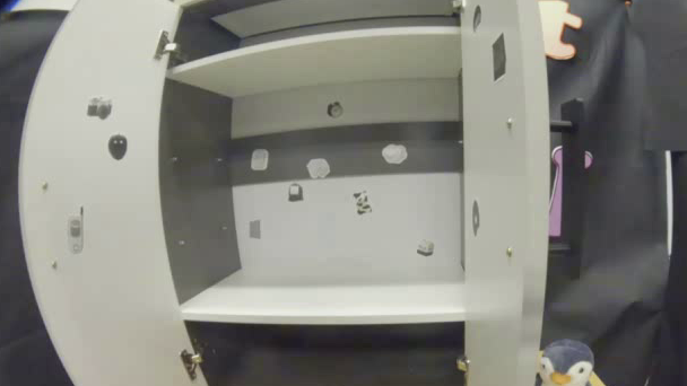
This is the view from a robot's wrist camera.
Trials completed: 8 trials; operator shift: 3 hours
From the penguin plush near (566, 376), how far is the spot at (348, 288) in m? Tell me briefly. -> 0.421 m
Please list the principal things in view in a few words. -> Open cabinet, shelves, hinges, stickers, penguin toy
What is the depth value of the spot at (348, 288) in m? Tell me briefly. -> Looks like 0.609 m.
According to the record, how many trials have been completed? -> 8 trials
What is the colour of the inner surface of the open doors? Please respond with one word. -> White
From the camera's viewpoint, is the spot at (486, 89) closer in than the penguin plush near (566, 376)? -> Yes
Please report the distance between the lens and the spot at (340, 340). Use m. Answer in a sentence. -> I'd estimate 0.769 m.
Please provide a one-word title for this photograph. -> Cabinet
